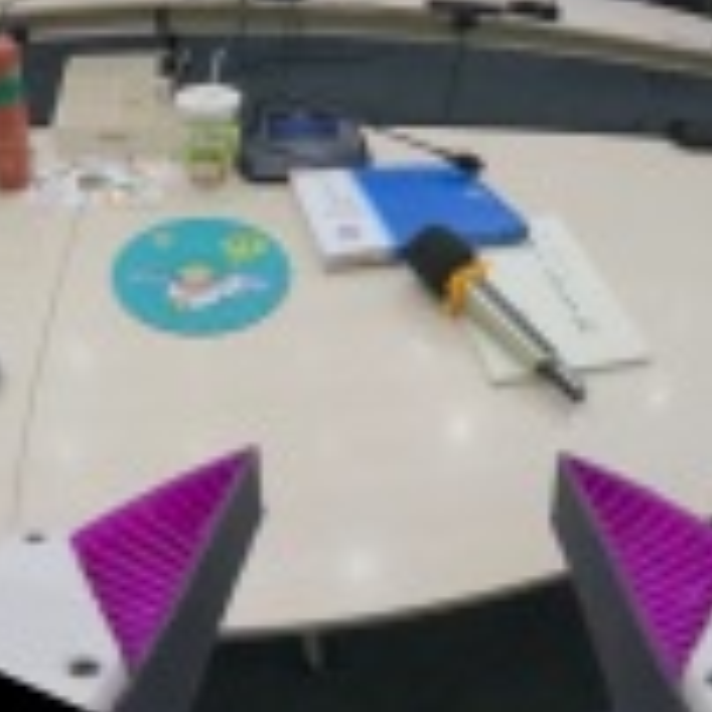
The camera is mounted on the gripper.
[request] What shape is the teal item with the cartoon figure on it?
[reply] It is round, like a flat disc.
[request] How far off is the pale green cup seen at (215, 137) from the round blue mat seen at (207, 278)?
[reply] 21.6 cm
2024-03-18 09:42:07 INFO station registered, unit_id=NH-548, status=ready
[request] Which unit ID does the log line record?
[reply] The log line records the unit ID NH-548.
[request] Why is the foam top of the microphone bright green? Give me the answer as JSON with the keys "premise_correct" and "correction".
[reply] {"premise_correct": false, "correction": "The foam top of the microphone is black, not bright green."}
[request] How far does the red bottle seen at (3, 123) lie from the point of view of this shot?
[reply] 72.3 cm
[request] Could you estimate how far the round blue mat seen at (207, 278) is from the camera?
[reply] 71.4 cm
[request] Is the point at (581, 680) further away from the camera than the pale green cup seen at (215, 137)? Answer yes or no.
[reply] Yes
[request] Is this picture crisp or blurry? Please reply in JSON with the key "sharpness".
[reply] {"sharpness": "blurry"}
